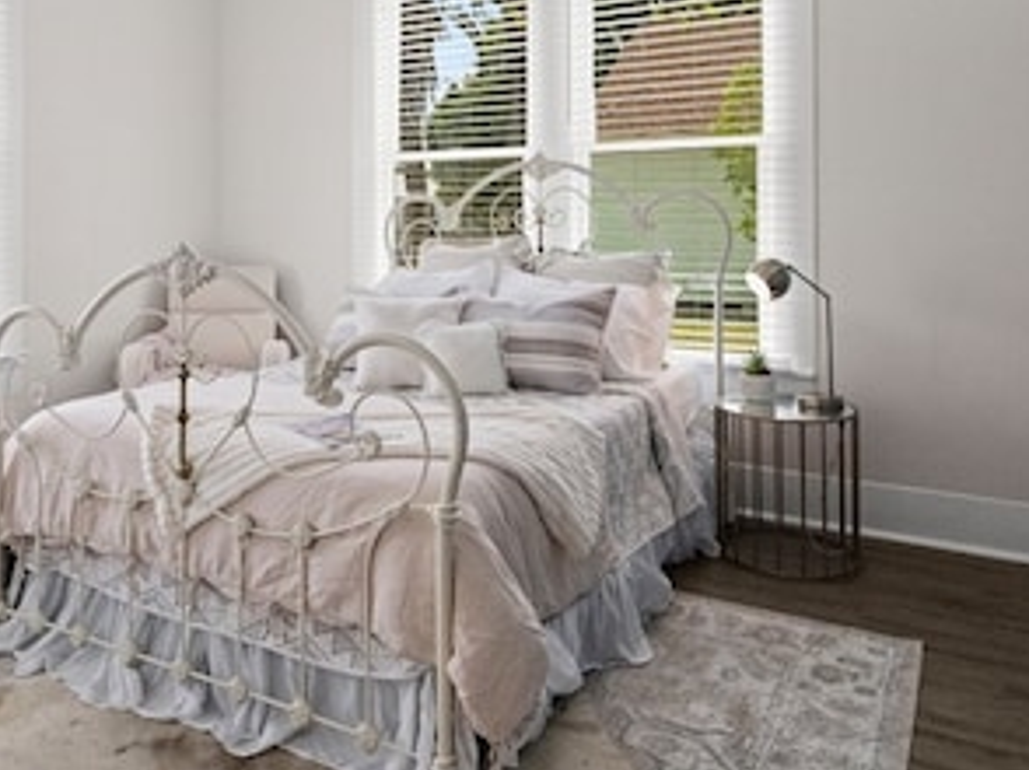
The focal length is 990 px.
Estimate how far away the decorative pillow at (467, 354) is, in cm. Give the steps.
Endpoints: (415, 337), (501, 337)
Actual size ≈ 29.1 cm
Size in pixels = 501 - 415 = 86 px
Distance = focal length * actual size / size in pixels = 990 * 29.1 / 86 = 335.0 cm
